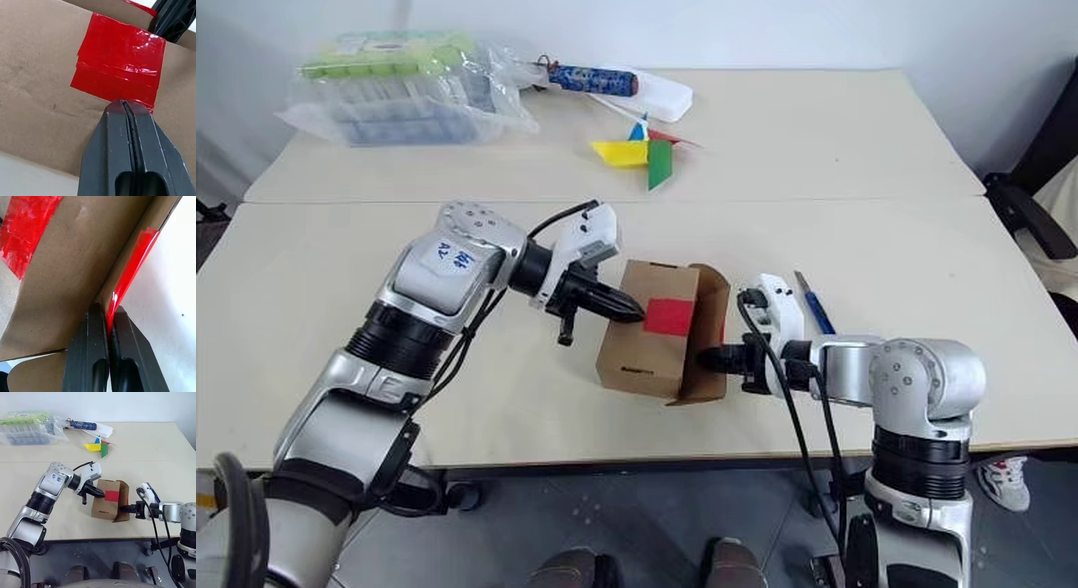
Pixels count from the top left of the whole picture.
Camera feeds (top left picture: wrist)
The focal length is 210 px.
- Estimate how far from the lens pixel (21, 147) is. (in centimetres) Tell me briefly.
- The estimated depth of pixel (21, 147) from the camera is 9.0 centimetres.
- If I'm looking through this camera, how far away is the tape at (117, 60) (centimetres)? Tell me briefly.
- The tape at (117, 60) sits 11.5 centimetres from the camera.
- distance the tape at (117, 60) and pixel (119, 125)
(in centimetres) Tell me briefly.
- The actual distance between the tape at (117, 60) and pixel (119, 125) is close to 5.5 centimetres.
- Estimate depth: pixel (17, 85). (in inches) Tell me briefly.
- Seen from the camera, pixel (17, 85) lies at a depth of 3.9 inches.
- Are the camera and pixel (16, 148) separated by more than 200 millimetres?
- No.
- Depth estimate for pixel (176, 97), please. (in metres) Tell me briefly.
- The depth of pixel (176, 97) is 0.112 metres.
